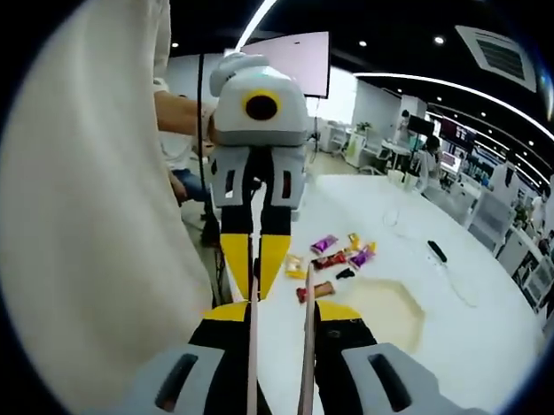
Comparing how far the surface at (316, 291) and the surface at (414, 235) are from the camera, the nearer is the surface at (316, 291).
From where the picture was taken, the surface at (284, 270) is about 41.7 centimeters away.
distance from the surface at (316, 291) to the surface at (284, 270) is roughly 9.6 centimeters
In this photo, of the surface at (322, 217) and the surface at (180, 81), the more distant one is the surface at (180, 81).
